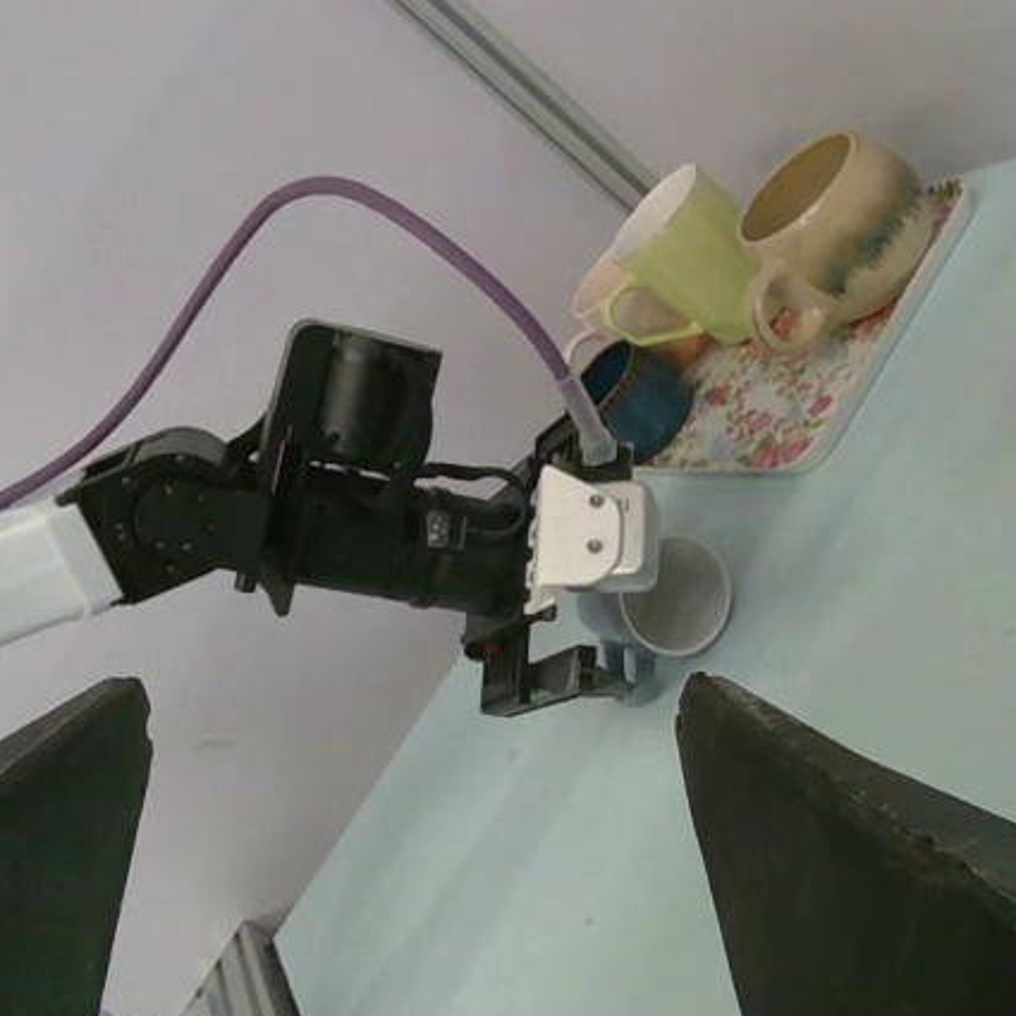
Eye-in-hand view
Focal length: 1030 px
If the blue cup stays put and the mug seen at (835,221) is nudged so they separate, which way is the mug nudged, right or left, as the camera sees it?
right
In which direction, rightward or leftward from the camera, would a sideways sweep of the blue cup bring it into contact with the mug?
rightward
